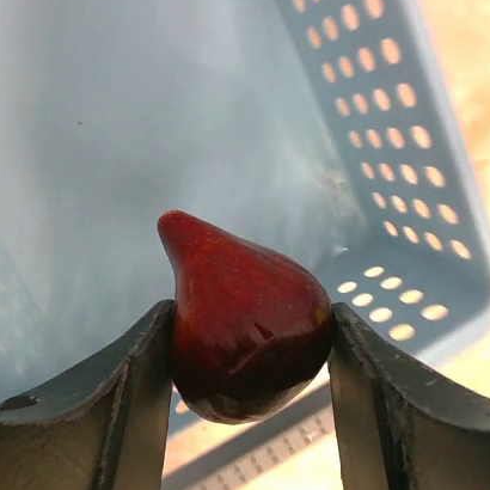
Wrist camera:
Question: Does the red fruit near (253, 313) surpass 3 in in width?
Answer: No.

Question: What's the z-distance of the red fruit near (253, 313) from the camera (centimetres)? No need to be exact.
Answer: Approximately 12 cm.

